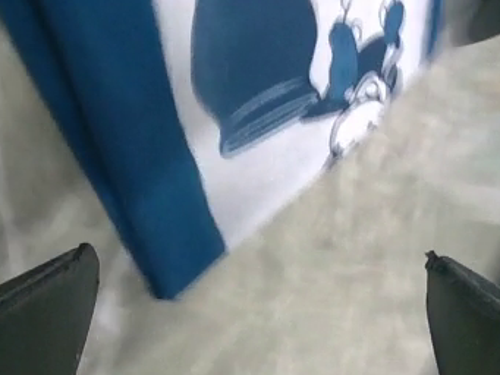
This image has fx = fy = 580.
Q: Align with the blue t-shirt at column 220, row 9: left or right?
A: Left.
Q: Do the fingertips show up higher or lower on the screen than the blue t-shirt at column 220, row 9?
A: Lower.
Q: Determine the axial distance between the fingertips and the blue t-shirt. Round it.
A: 3 inches.
